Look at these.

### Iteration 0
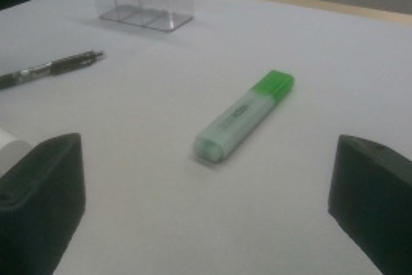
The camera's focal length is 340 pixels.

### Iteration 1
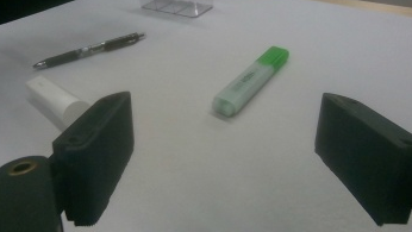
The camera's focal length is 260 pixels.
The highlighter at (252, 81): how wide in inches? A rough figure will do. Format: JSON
{"answer_in": 1}
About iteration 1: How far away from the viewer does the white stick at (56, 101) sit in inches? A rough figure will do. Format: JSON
{"answer_in": 9}
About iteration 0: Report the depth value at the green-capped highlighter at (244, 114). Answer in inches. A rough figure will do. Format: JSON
{"answer_in": 10}
